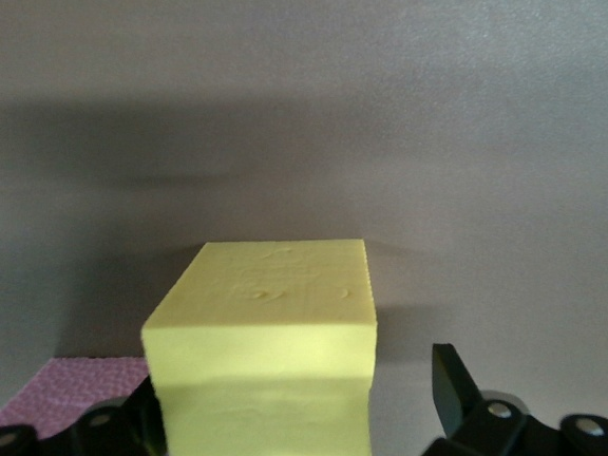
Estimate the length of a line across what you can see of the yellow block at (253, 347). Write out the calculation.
Real size ≈ 5.9 cm
Opposite edges: (145, 347), (374, 347)
Size in the image = 374 - 145 = 229 px
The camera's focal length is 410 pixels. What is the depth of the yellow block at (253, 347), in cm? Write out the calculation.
Depth = focal length · real size / size in the image = 410 · 5.9 / 229 = 10.6 cm
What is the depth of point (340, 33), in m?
0.139
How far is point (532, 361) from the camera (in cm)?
17.9
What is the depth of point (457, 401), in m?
0.117
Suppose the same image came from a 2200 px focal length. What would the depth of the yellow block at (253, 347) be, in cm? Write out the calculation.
Depth = focal length · real size / size in the image = 2200 · 5.9 / 229 = 56.7 cm
